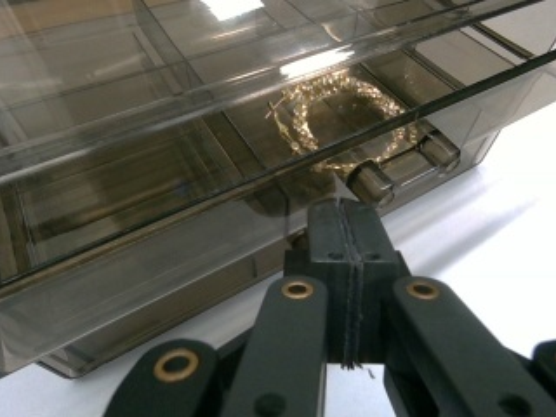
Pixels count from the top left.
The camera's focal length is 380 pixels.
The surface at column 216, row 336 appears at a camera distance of 16 centimetres.
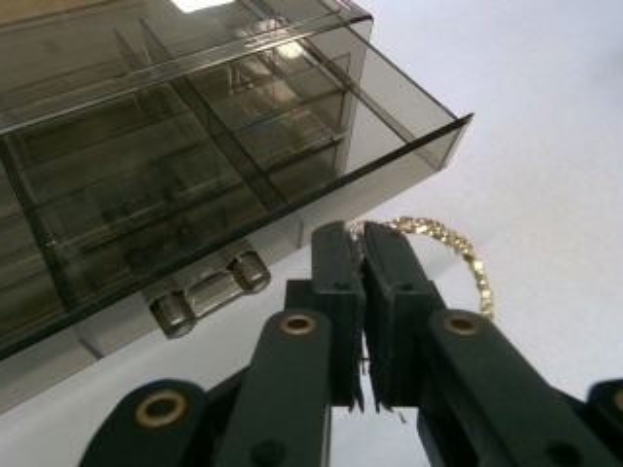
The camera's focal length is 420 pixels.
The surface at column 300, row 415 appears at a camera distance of 5 centimetres.
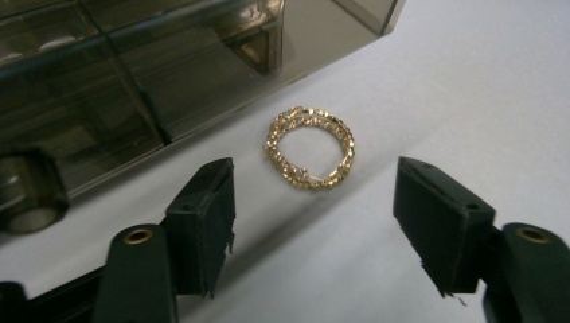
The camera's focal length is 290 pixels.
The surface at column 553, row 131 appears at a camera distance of 17 centimetres.
